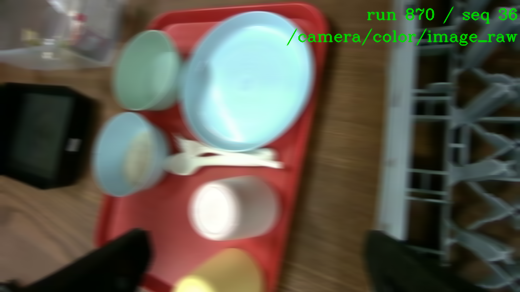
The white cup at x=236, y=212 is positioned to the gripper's left.
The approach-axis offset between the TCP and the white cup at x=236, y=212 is 12 centimeters.
